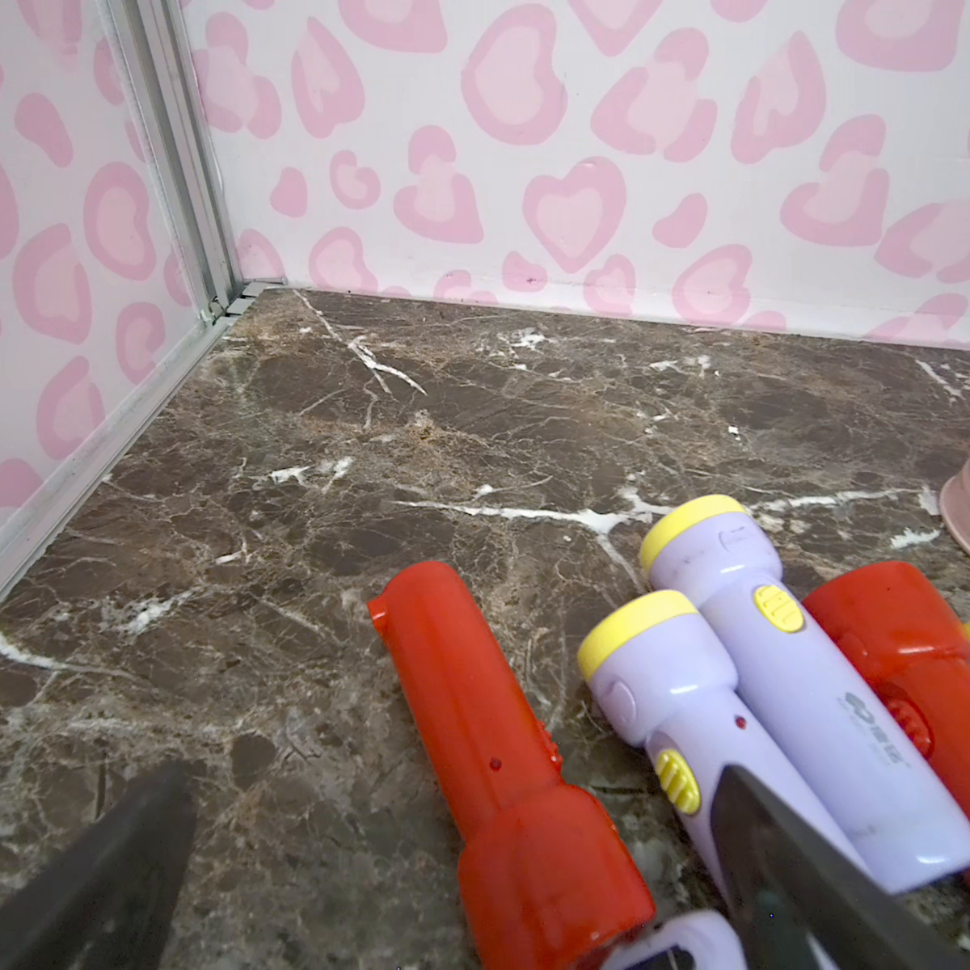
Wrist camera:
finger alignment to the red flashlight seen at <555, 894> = Right 1.0 inches, down 2.1 inches
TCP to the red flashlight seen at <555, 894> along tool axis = 0.5 inches
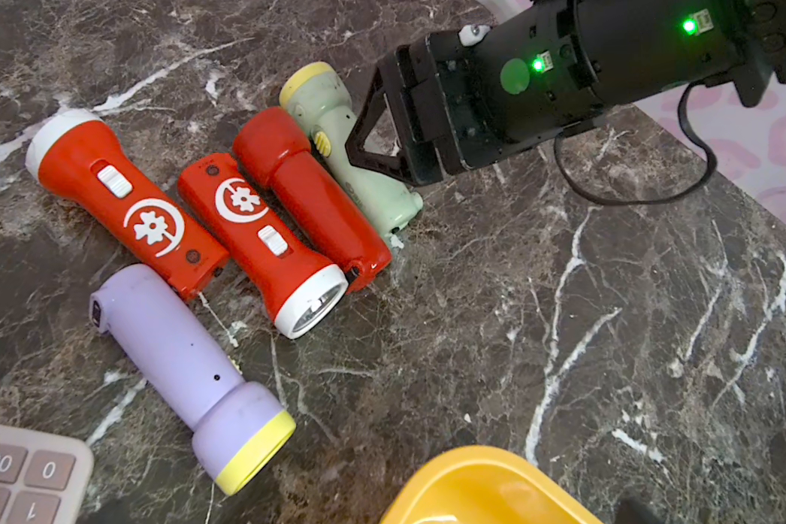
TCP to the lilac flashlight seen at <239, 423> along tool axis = 4.5 inches
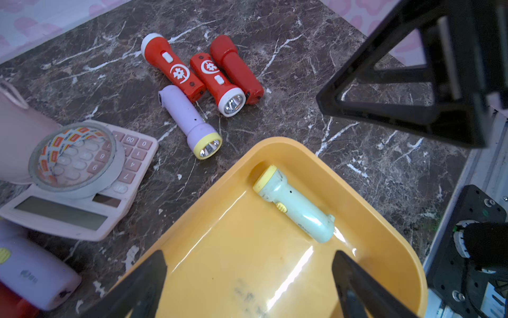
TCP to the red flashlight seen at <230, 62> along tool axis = 11.1 inches
